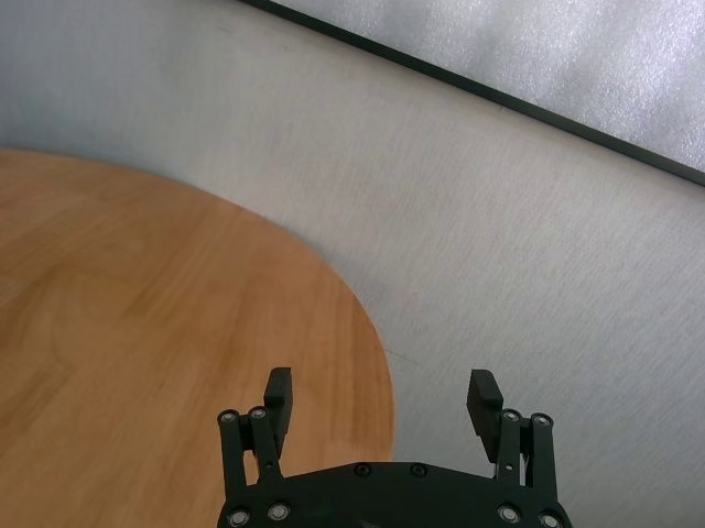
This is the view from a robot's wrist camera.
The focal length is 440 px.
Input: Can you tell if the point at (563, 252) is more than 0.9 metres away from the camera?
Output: nope
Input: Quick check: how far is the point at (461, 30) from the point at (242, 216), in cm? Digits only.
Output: 33.5
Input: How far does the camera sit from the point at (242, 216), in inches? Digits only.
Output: 22.5
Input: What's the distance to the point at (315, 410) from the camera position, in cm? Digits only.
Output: 33.2
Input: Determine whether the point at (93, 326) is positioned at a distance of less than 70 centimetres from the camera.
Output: yep
